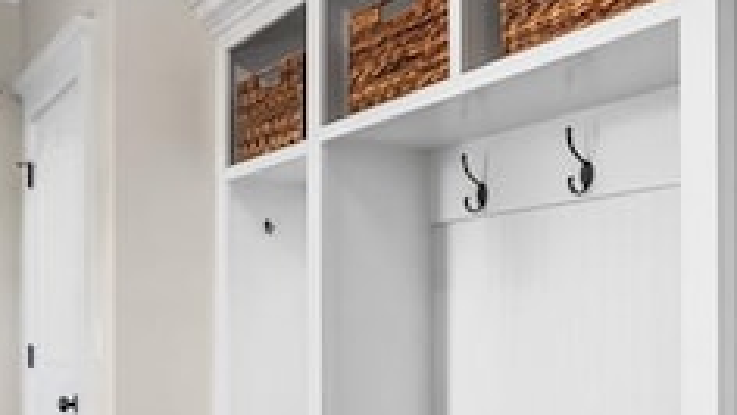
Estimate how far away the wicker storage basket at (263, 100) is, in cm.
285.2
